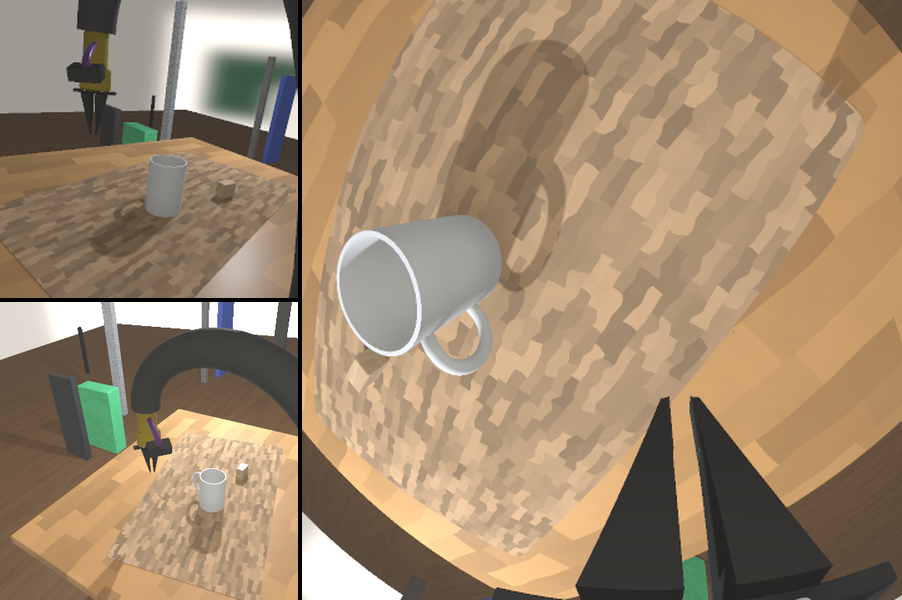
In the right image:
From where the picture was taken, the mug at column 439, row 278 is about 0.175m away.
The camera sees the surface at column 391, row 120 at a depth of 0.234m.
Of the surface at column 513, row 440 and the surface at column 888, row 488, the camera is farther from the surface at column 888, row 488.
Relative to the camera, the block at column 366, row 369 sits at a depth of 0.275m.
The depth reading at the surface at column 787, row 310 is 0.234m.
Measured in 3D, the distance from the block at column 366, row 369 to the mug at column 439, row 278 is 0.191m.
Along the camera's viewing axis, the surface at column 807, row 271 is 0.222m out.
